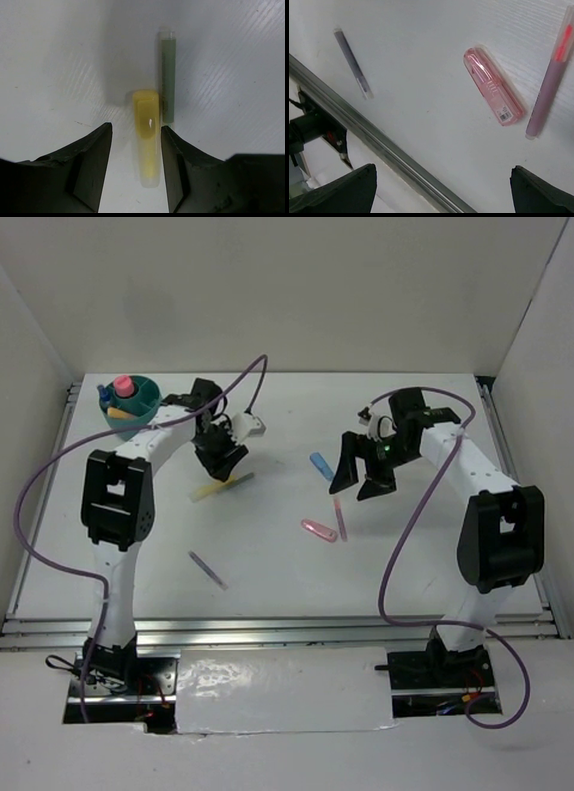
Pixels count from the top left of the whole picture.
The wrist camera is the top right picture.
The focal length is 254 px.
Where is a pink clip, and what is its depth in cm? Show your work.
Location: (493, 86)
Endpoints: (470, 48), (516, 122)
Span in pixels = √((516 - 470)² + (122 - 48)²) = 87 px
True span ≈ 8.6 cm
Depth = focal length · true span / span in pixels = 254 · 8.6 / 87 = 25.1 cm
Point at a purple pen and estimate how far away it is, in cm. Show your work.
Location: (352, 62)
Endpoints: (337, 29), (369, 97)
Span in pixels = √((369 - 337)² + (97 - 29)²) = 75 px
True span ≈ 11.6 cm
Depth = focal length · true span / span in pixels = 254 · 11.6 / 75 = 39.3 cm
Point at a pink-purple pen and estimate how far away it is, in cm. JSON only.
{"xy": [552, 71], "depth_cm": 20.5}
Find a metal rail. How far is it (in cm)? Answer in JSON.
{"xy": [428, 184], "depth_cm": 43.2}
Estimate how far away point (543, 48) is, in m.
0.208
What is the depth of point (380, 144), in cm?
48.9
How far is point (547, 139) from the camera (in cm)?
24.4
